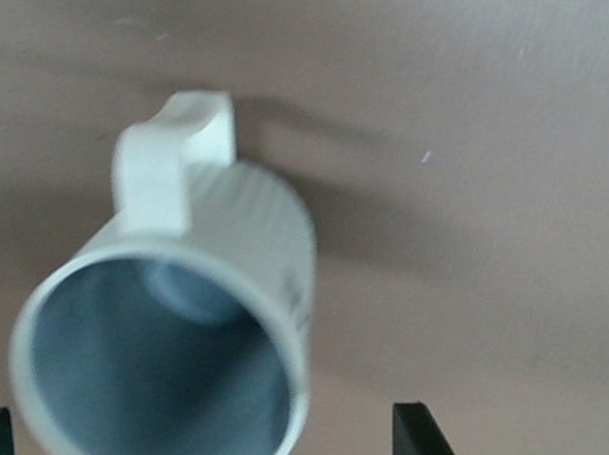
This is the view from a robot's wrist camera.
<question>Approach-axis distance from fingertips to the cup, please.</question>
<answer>Approximately 0.082 meters.</answer>
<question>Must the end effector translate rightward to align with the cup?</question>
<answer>No</answer>
